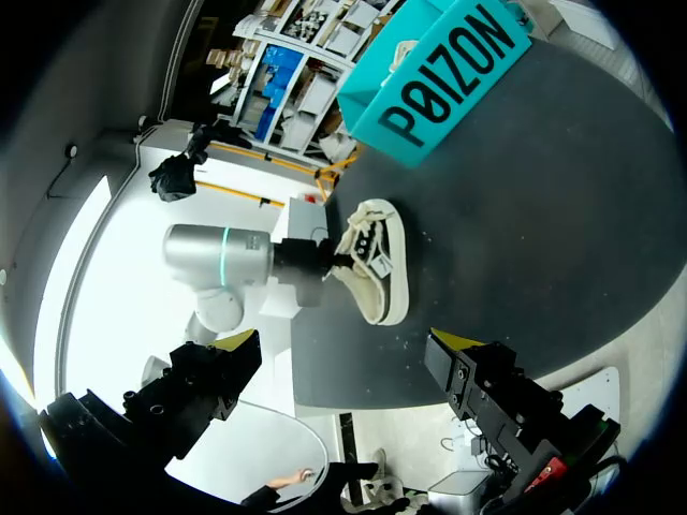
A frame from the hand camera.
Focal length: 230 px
Question: Tell me how far into the scene the point at (x=428, y=191) sits, measured from the camera.
Answer: roughly 0.378 metres

Question: Estimate the camera's range to the point at (x=309, y=155).
Answer: roughly 2.594 metres

Question: If you stretched a string from the point at (x=309, y=155) straight to the point at (x=459, y=227), how long would it be?
Answer: roughly 2.651 metres

Question: Camera distance of the point at (x=459, y=227)?
Answer: roughly 0.306 metres

